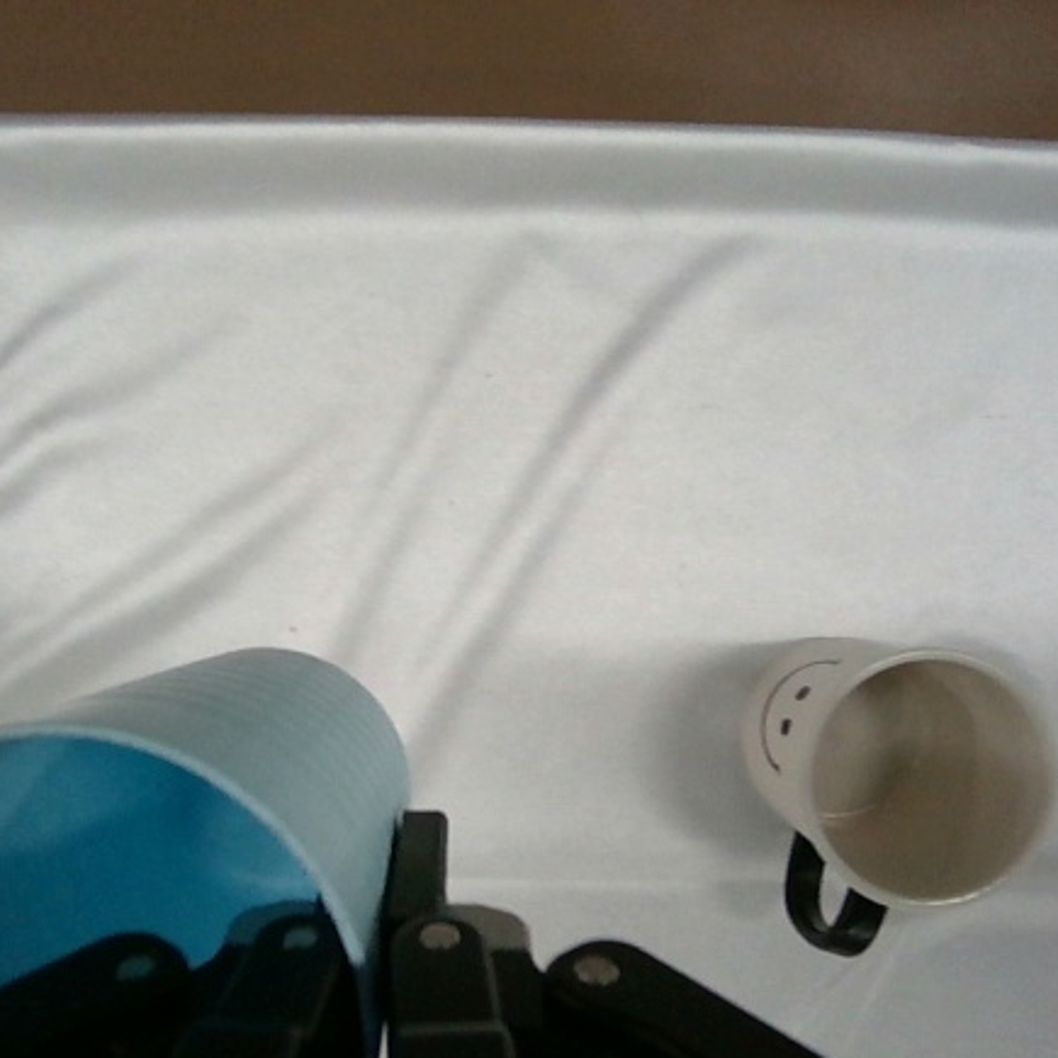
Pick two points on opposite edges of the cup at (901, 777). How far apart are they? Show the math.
Physical size ≈ 9.7 cm
Edges: (780, 811), (1049, 737)
Size in the image = √((1049 - 780)² + (811 - 737)²) = 279 px
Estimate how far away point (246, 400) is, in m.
0.42
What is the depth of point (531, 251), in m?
0.42
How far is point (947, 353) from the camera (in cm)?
42.2
